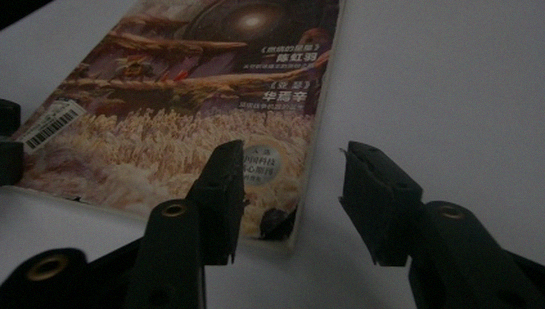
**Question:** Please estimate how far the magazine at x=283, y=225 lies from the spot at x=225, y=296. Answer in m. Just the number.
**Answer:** 0.036

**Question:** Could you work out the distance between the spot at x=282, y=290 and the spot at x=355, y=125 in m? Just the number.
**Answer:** 0.089

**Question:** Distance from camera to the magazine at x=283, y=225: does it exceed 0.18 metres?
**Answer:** No

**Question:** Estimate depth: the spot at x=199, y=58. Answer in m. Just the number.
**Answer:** 0.190

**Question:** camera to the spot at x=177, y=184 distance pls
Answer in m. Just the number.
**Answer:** 0.133

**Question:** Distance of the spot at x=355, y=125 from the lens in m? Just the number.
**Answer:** 0.148

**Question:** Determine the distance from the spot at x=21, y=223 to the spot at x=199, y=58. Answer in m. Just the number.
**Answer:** 0.139

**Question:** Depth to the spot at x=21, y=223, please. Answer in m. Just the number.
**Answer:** 0.147

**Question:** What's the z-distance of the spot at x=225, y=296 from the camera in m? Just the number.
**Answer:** 0.108

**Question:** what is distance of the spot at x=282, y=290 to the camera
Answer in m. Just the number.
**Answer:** 0.106

